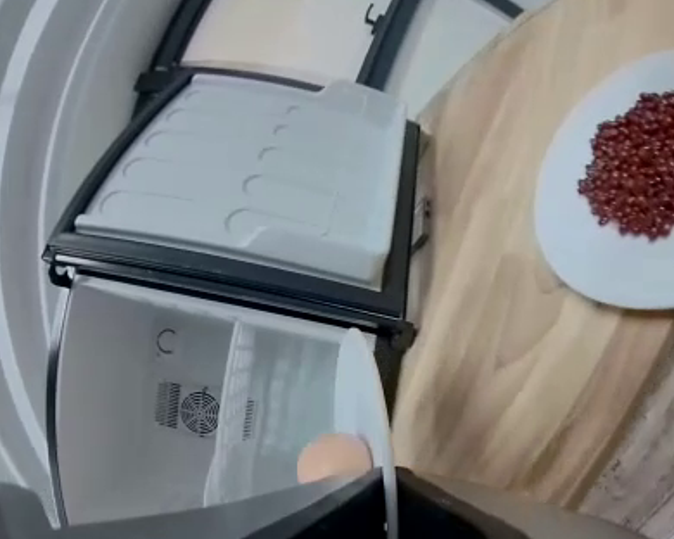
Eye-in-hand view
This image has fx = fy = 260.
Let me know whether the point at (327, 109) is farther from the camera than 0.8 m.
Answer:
no
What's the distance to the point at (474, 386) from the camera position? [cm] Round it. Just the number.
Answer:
17
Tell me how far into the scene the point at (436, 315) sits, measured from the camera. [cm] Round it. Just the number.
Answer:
27
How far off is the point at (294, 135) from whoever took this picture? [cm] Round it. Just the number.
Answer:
40
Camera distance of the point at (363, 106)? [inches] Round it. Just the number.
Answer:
17
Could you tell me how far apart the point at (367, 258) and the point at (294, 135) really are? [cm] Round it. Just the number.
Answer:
26
